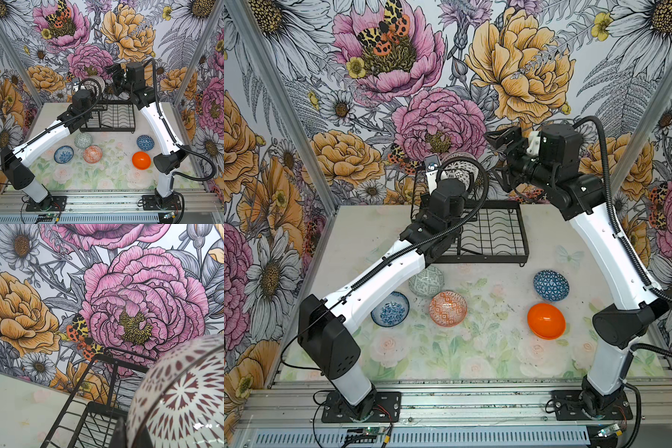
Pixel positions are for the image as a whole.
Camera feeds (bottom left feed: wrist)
Query: please estimate depth for the surface at <120, 442>
Report lengths in cm. Digits only.
Result: 7.3
Query: Compute the depth of the surface at <86, 422> in camera coordinates. Report lengths in cm. Digits only.
Result: 51.7
Query: Is the dark-and-white bowl at <205, 410> nearer to the point the photo was taken from than the surface at <161, 393>?
Result: No.
Query: In this picture, how far from the camera is the surface at <122, 390>? Report lengths in cm. Digits only.
Result: 54.7
Query: From where the camera is, is the surface at <165, 275> the more distant one compared to the surface at <27, 256>?
Result: No.
Query: Give me the depth of the surface at <68, 254>. Report lengths in cm. Digits only.
Result: 40.2
